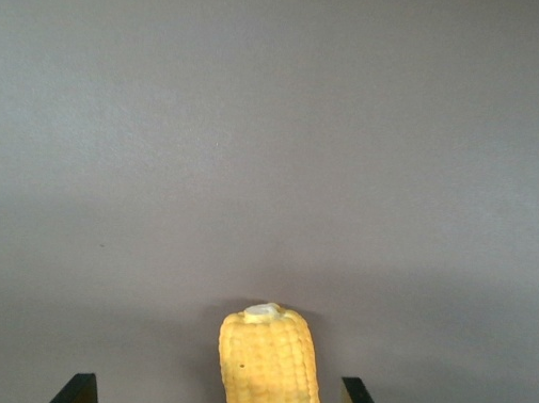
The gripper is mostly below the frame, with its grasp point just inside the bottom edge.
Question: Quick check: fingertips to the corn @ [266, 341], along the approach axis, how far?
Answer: About 3.5 centimeters

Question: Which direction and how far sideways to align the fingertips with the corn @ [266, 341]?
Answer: Right 1.9 centimeters

